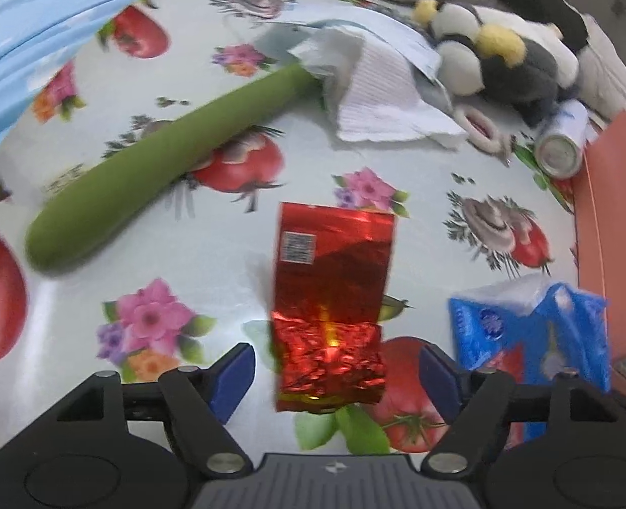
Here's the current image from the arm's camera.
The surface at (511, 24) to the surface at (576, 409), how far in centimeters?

45.6

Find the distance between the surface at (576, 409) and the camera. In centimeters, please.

7.1

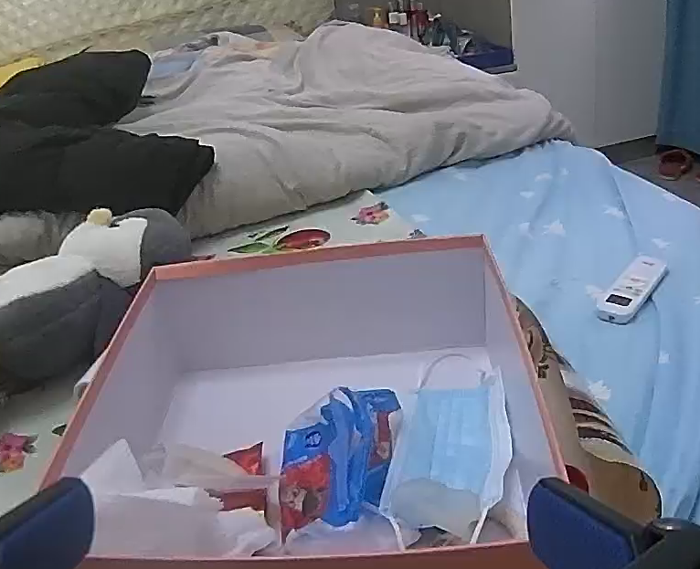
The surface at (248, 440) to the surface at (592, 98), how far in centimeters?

204.8

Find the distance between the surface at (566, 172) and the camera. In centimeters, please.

97.3

